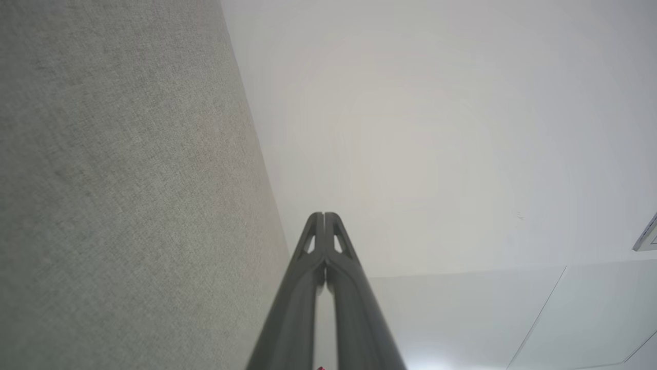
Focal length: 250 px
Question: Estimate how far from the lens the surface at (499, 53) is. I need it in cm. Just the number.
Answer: 38.9

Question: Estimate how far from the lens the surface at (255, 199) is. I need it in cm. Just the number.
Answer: 36.2

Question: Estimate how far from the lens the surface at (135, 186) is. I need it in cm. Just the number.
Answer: 15.9

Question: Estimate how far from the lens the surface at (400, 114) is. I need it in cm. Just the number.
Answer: 46.9

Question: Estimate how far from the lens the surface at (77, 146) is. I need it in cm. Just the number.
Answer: 12.6

